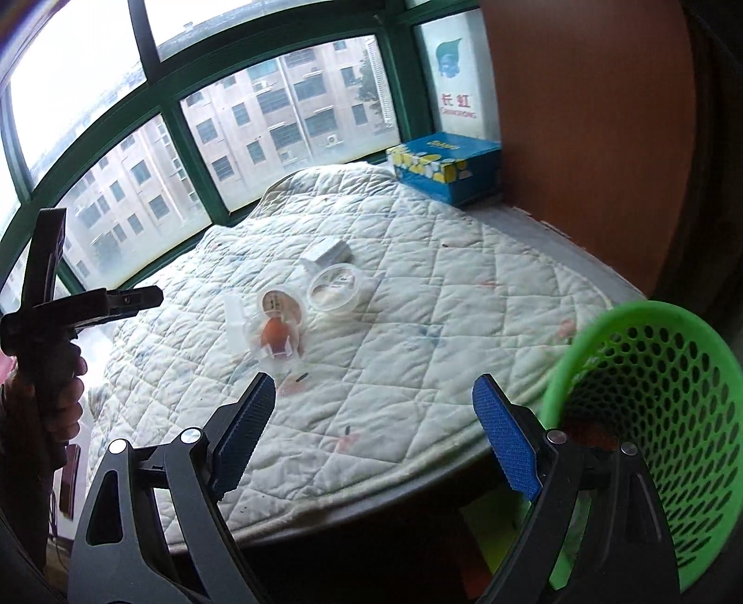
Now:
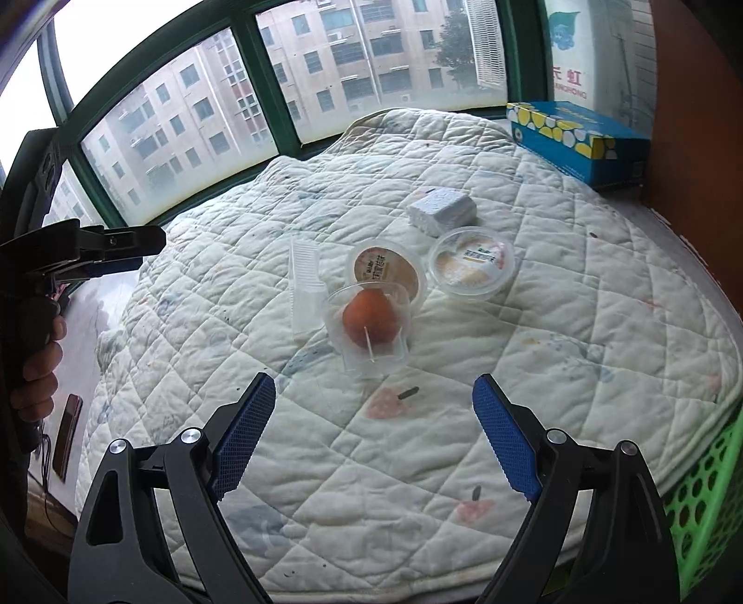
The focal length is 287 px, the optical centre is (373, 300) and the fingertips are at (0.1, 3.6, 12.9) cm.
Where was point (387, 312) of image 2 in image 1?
[284, 331]
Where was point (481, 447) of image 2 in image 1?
[349, 401]
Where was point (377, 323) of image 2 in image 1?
[279, 338]
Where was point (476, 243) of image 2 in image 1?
[340, 274]
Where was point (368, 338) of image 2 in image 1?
[271, 348]
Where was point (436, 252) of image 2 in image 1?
[312, 286]
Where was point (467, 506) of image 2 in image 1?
[344, 440]
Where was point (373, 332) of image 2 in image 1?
[277, 345]
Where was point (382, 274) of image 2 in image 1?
[280, 307]
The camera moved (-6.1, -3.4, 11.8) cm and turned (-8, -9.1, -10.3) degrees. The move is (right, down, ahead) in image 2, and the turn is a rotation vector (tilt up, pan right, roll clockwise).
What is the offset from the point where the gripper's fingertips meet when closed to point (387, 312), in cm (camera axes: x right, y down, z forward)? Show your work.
In image 1: (284, 331)
Lens distortion: too large to triangulate
Estimated depth ~ 21.4 cm
Right of the camera = (x - centre x) * depth / focal length = (387 - 373) * 21.4 / 287 = 1.0 cm
Down from the camera = (y - centre y) * depth / focal length = (312 - 300) * 21.4 / 287 = 0.9 cm
Offset = (right, down, depth) - fingertips = (1.0, 0.9, 21.4) - (0.1, 3.6, 12.9) = (0.9, -2.7, 8.5) cm
Between the fingers? no
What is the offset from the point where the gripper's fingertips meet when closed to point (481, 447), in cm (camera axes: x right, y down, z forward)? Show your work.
In image 1: (349, 401)
Lens distortion: too large to triangulate
Estimated depth ~ 15.0 cm
Right of the camera ~ 6.6 cm
Down from the camera ~ 9.0 cm
Offset = (right, down, depth) - fingertips = (6.6, 9.0, 15.0) - (0.1, 3.6, 12.9) = (6.5, 5.4, 2.1) cm
Between the fingers? no
